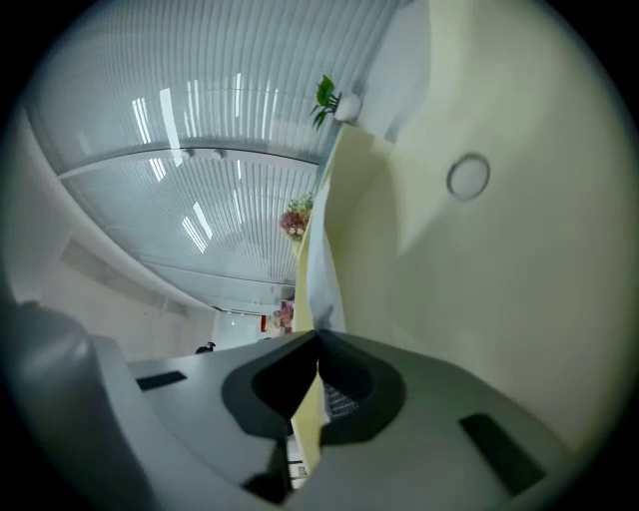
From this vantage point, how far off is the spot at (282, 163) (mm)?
401 mm.
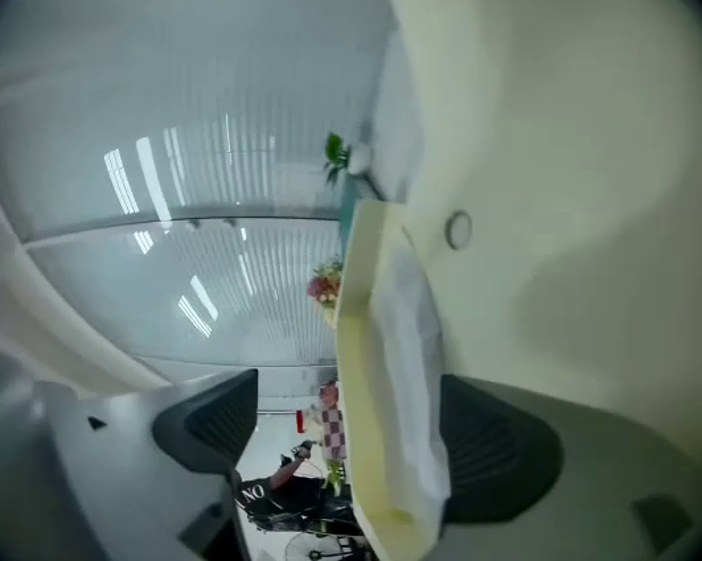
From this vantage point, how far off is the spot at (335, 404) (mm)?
1286 mm.
